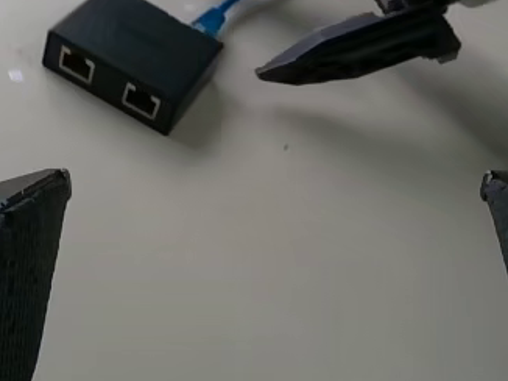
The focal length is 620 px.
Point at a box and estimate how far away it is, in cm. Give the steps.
Location: (133, 56)
Edge pixels: (66, 17), (198, 91)
Size in pixels = sqrt((198 - 66)^2 + (91 - 17)^2) = 151 px
True size ≈ 5.5 cm
Depth = focal length * true size / size in pixels = 620 * 5.5 / 151 = 22.6 cm
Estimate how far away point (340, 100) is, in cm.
26.3
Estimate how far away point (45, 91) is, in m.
0.217
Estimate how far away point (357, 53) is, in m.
0.248
